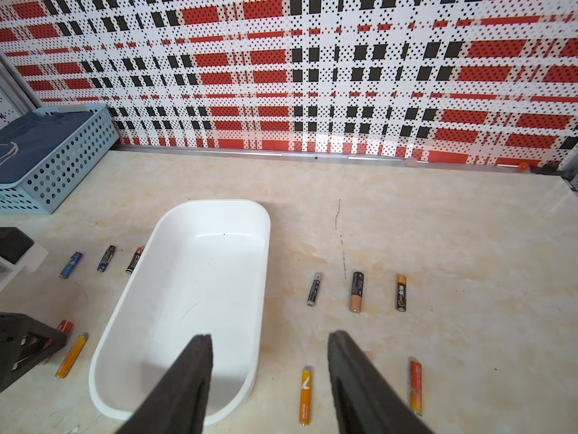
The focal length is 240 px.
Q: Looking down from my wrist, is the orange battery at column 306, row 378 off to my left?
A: No.
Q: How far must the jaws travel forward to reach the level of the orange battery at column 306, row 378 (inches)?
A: Approx. 3.9in.
